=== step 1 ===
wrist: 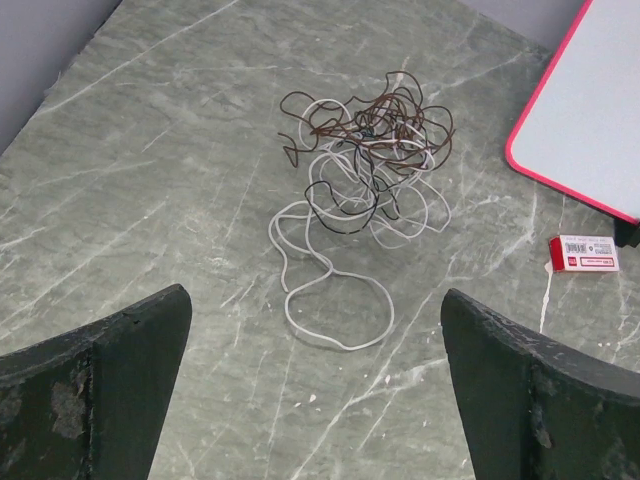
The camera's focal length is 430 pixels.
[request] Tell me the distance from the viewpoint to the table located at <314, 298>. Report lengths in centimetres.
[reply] 37.6
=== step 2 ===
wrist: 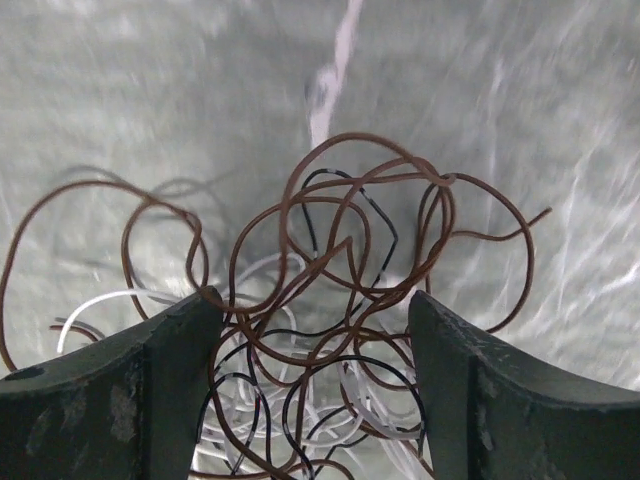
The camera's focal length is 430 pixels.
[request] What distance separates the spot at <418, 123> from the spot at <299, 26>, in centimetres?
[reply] 4.9
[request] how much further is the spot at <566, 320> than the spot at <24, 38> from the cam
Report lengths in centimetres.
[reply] 4.5
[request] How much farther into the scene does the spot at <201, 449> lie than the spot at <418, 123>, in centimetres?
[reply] 4.6
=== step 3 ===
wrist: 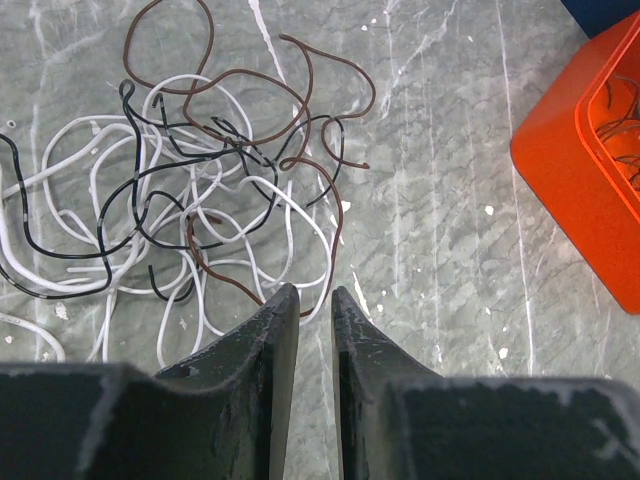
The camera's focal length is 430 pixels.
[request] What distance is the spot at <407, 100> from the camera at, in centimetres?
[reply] 27.9
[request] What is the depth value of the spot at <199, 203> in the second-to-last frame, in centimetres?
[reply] 15.3
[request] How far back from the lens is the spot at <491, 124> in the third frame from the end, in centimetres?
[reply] 47.9
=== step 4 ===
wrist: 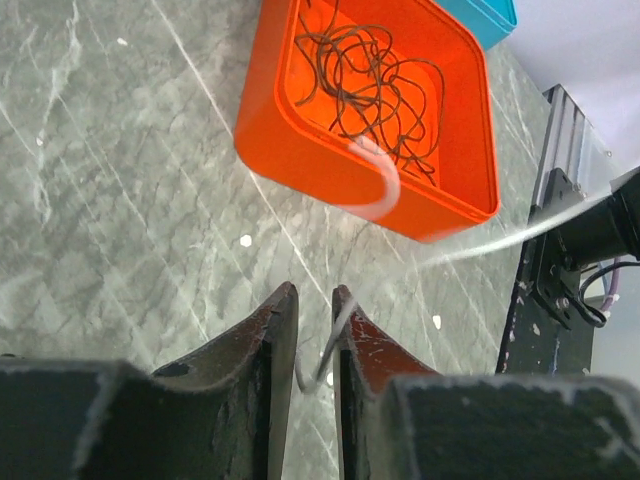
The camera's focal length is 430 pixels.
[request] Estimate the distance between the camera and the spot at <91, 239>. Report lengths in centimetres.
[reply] 20.4
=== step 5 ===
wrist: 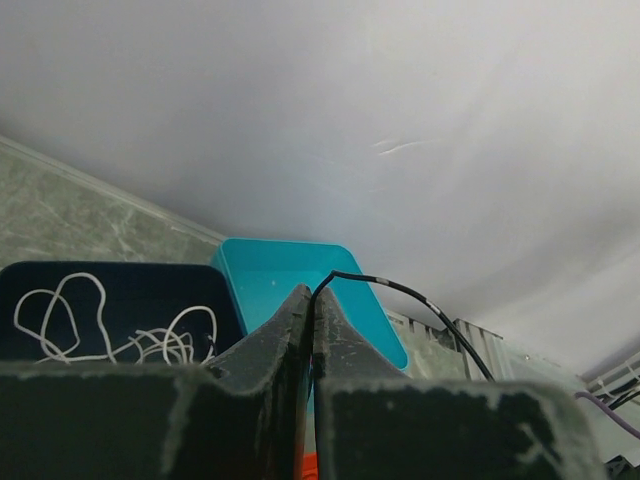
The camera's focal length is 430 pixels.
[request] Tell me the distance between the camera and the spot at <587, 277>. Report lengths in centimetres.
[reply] 59.3
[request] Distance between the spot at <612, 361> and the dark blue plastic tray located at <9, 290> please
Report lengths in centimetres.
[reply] 82.5
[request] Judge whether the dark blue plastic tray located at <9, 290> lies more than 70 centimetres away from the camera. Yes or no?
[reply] No.
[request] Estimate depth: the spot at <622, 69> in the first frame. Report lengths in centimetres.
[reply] 40.6
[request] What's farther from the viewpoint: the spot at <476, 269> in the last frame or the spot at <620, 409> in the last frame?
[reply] spot at <620, 409> in the last frame
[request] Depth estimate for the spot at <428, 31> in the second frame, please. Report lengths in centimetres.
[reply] 13.5
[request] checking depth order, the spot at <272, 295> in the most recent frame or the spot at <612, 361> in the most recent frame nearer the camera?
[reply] spot at <272, 295> in the most recent frame
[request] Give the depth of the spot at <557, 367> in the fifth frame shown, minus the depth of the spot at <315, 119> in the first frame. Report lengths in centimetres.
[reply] 27.5
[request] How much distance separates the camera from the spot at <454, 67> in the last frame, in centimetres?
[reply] 43.5
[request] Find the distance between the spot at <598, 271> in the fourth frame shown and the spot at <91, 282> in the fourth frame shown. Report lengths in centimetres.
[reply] 45.7
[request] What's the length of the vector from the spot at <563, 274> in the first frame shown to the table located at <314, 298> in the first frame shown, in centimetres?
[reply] 26.7
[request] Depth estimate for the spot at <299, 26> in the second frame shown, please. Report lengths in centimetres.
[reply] 13.4
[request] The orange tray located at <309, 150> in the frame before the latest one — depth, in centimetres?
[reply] 24.0
